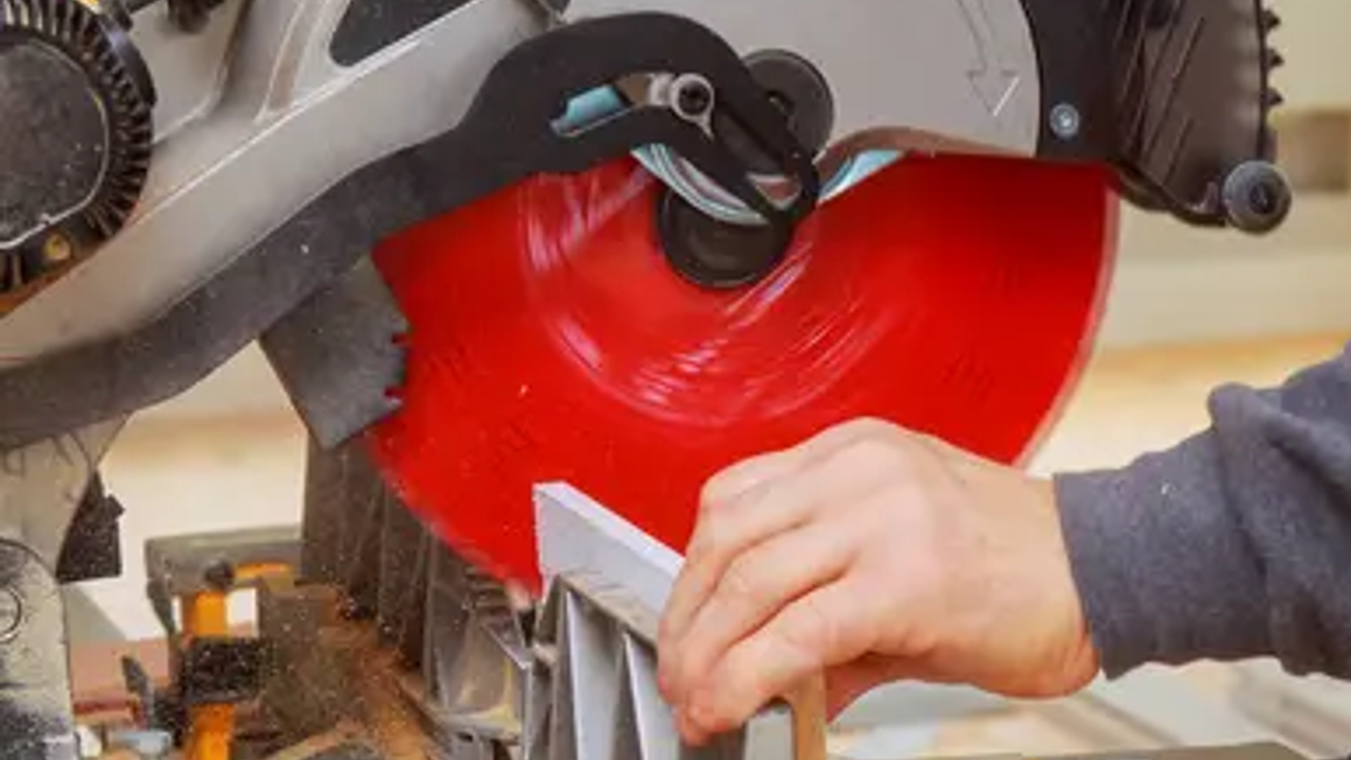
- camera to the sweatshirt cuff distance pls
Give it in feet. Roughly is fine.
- About 5 feet
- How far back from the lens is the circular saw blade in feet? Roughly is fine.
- About 6 feet
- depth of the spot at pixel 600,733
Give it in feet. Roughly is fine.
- About 6 feet
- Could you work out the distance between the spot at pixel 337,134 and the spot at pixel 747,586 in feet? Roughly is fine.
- About 1 foot
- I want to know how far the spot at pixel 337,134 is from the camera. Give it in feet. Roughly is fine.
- About 6 feet
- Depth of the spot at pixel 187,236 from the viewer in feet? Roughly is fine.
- About 6 feet
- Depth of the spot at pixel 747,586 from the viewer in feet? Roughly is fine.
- About 5 feet
